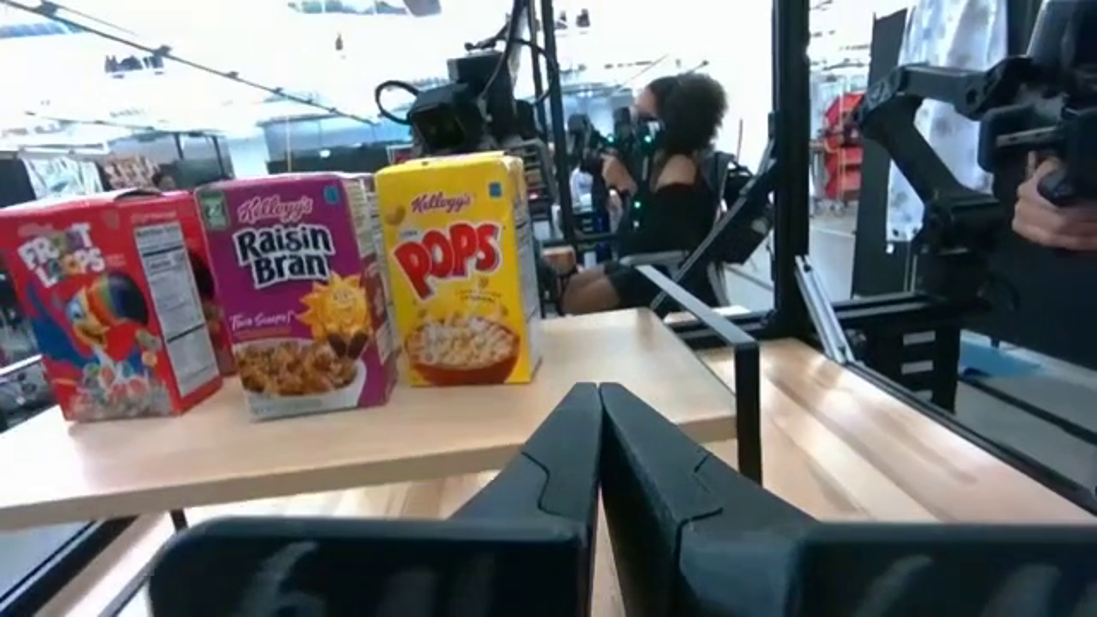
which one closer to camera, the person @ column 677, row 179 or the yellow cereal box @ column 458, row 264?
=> yellow cereal box
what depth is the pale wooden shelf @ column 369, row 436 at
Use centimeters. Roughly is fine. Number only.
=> 27
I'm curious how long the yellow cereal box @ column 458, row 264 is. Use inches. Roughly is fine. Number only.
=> 5
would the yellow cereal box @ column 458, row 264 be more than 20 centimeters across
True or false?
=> False
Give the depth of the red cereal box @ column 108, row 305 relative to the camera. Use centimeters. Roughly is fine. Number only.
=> 30
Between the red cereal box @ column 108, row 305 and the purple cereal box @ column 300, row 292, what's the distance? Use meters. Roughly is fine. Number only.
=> 0.12
